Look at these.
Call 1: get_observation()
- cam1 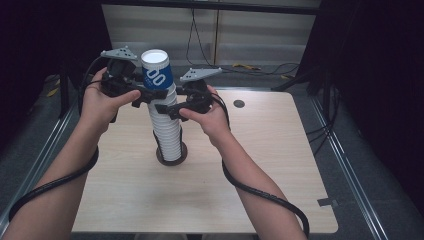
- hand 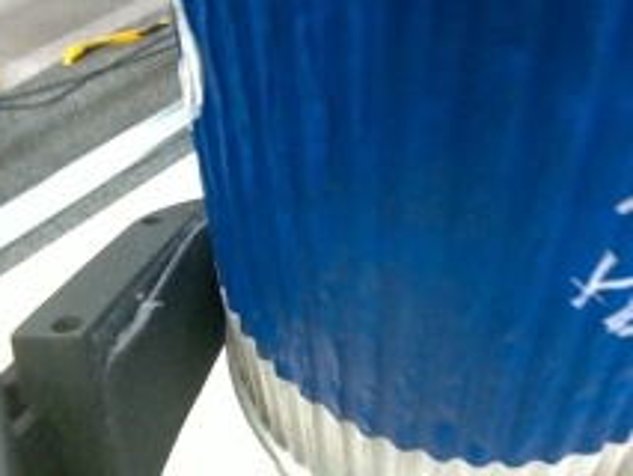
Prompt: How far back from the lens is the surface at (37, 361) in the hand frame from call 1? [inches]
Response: 2.8in

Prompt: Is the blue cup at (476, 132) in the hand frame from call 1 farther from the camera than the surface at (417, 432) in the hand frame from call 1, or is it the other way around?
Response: the surface at (417, 432) in the hand frame from call 1

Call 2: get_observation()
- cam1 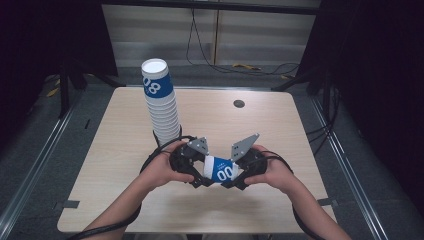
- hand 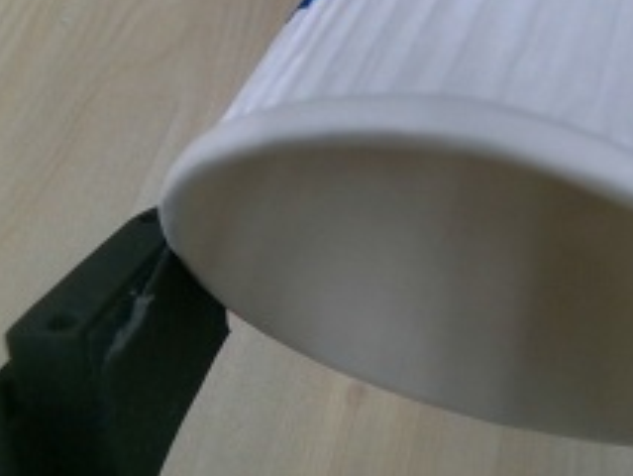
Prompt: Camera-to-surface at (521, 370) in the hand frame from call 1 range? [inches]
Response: 2.4in

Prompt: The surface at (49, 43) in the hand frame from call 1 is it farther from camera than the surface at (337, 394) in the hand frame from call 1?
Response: yes

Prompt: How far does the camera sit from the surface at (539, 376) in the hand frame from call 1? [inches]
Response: 2.4in

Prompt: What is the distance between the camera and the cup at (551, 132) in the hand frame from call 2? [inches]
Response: 1.9in

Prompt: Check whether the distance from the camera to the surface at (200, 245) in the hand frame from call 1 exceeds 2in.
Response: yes

